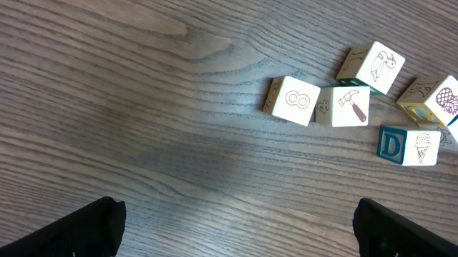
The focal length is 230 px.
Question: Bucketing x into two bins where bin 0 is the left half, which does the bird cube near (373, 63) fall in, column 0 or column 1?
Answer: column 1

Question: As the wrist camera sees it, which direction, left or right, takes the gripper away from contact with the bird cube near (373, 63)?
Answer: left

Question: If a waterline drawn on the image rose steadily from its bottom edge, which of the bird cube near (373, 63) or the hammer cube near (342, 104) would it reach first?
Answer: the hammer cube

